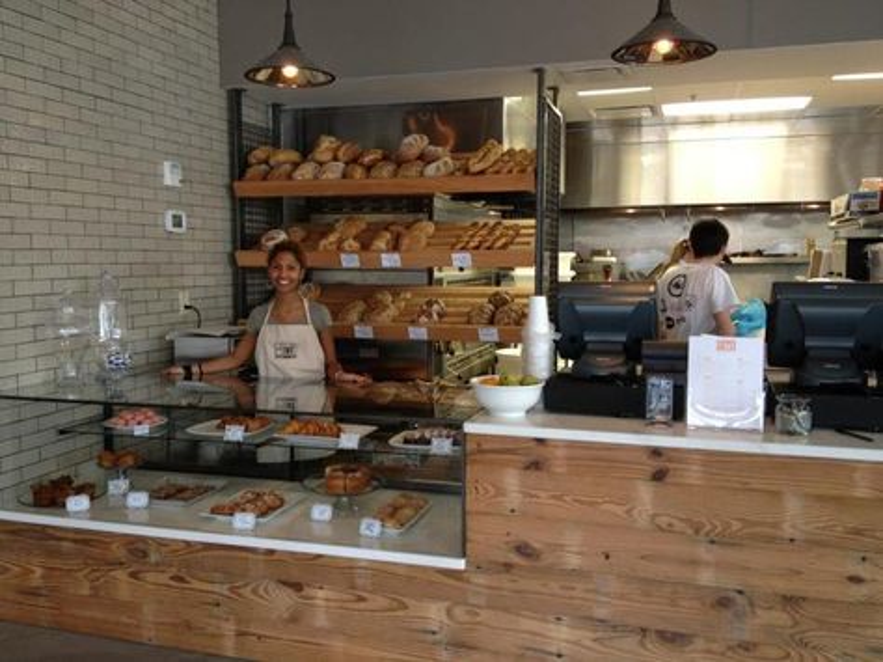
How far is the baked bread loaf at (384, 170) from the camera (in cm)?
432.2
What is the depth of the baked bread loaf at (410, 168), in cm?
428.9
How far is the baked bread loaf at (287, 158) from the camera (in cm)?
455.1
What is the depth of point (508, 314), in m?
4.090
